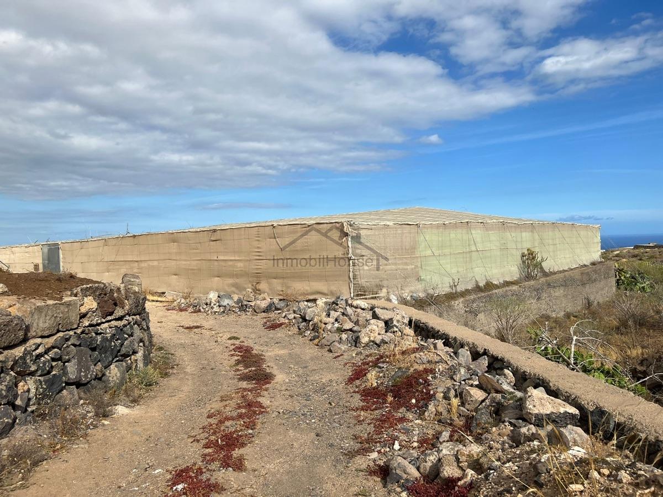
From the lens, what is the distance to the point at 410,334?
8.27 meters

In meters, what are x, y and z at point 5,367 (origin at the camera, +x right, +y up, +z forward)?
(-3.15, -1.15, 4.40)

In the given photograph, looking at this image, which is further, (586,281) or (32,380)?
(586,281)

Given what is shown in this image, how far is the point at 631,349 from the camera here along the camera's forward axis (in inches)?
336

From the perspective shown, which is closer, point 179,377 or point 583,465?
point 583,465

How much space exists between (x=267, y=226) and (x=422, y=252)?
448 centimetres

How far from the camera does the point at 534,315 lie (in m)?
14.1

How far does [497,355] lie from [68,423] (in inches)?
202

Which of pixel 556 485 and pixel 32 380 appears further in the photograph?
pixel 32 380

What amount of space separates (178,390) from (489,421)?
4.18 metres

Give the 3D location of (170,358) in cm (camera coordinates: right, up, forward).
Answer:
(-282, -192, 798)

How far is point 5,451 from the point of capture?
3953 millimetres

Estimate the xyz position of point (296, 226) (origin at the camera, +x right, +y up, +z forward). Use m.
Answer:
(-0.94, 0.60, 12.45)

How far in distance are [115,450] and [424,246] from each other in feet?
31.4

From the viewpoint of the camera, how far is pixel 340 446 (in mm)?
4473

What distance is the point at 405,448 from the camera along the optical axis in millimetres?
4242

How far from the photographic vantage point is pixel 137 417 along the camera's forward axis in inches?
207

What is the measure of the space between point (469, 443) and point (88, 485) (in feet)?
10.6

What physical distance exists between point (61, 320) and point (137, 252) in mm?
12968

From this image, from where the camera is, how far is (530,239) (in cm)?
1717

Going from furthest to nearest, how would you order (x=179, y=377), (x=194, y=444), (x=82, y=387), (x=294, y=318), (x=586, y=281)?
1. (x=586, y=281)
2. (x=294, y=318)
3. (x=179, y=377)
4. (x=82, y=387)
5. (x=194, y=444)

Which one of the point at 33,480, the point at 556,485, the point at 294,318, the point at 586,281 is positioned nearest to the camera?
the point at 556,485

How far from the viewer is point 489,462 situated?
343cm
